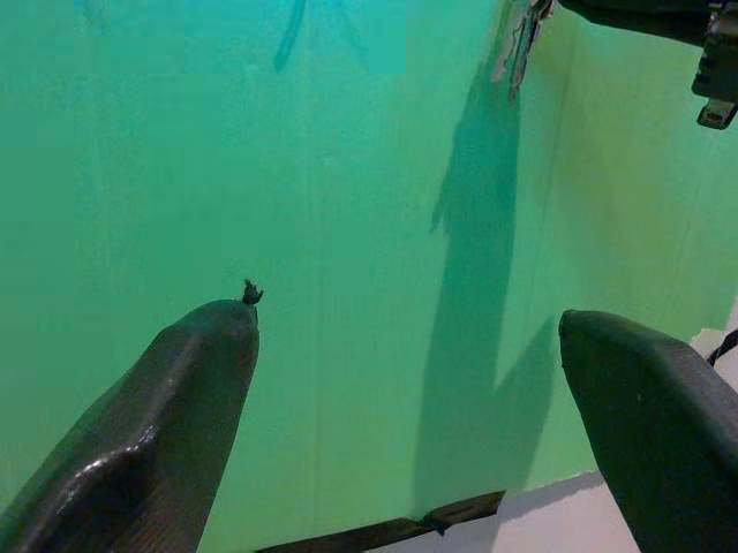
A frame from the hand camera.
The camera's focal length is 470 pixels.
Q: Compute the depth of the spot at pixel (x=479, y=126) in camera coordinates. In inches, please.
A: 8.8 inches
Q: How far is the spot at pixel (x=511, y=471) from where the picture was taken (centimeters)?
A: 30.4 centimeters
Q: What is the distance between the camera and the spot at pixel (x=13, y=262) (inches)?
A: 6.6 inches
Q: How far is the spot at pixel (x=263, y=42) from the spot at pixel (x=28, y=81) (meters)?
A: 0.080 meters
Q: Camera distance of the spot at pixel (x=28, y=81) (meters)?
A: 0.156 meters
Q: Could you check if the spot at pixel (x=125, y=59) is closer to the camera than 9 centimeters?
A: no
